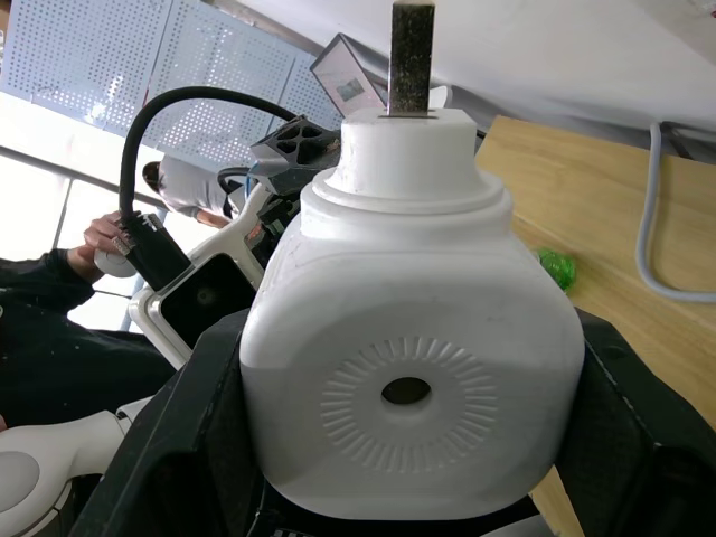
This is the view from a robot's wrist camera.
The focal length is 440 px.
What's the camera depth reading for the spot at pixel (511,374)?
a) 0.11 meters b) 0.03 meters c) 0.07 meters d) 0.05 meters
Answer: c)
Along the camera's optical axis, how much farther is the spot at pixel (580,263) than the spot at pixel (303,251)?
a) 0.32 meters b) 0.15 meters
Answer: a)
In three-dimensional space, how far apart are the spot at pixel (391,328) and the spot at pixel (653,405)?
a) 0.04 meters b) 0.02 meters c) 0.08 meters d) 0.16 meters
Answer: a)
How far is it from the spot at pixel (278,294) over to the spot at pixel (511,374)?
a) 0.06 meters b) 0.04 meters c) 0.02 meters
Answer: b)
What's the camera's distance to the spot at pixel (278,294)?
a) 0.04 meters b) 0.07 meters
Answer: b)
